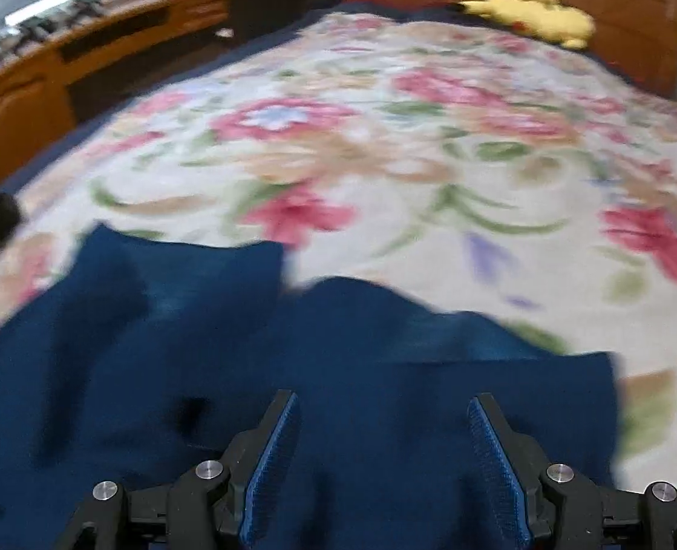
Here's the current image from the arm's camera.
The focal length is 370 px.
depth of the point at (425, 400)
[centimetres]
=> ~18.2cm.
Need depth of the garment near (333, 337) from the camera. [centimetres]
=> ~21.6cm.
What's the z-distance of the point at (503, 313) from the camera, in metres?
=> ~0.248m.
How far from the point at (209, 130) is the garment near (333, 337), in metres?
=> ~0.419m.
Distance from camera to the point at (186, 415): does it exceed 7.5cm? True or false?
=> True.
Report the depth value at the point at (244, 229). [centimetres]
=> ~32.7cm.
